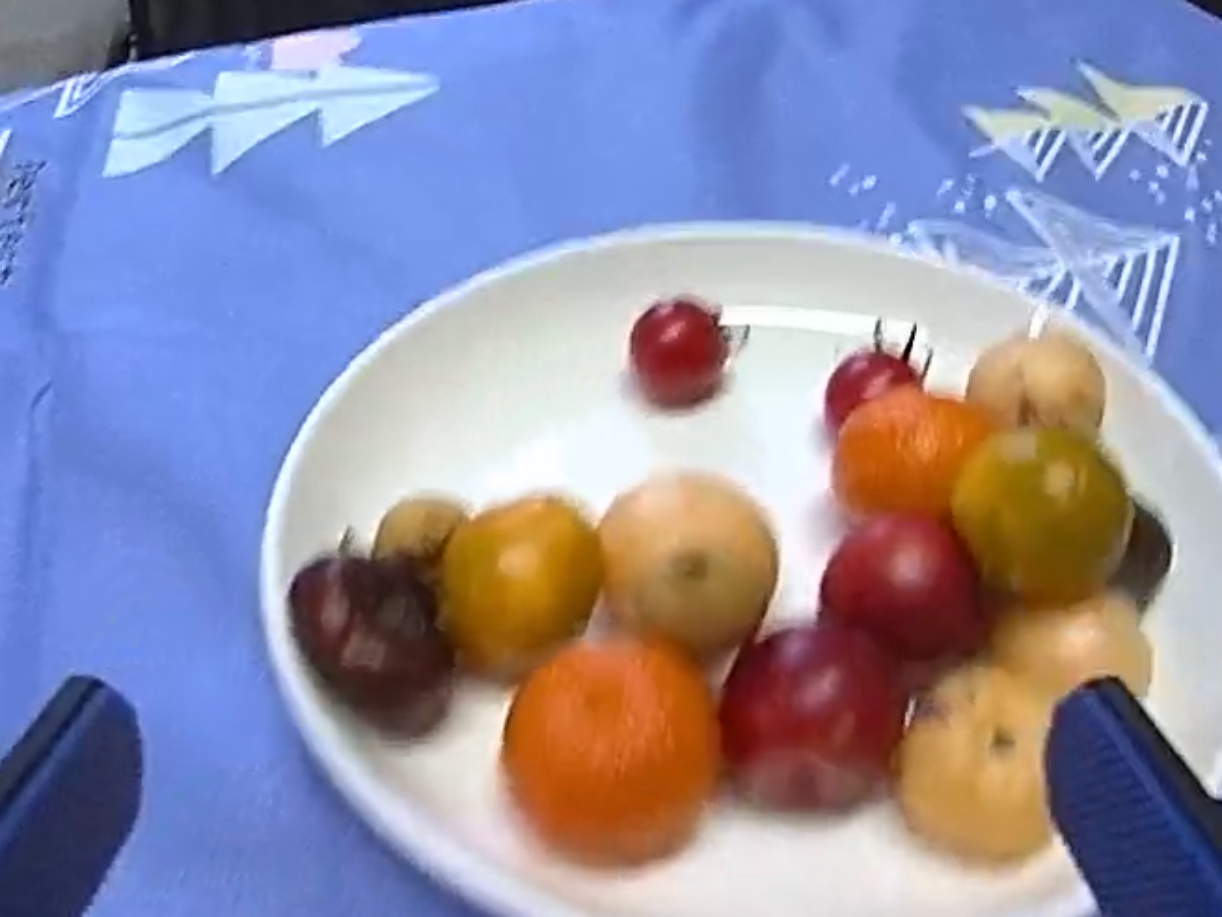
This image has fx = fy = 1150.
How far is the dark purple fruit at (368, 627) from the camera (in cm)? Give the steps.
Real size ~ 4.2 cm
Edge pixels: (347, 551), (399, 734)
Size in the image = sqrt((399 - 347)**2 + (734 - 551)**2) = 190 px
Distance from the camera = focal length * real size / size in the image = 1150 * 4.2 / 190 = 25.4 cm
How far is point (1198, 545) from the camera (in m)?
0.275
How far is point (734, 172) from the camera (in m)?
0.476
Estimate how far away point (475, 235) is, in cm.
44.0
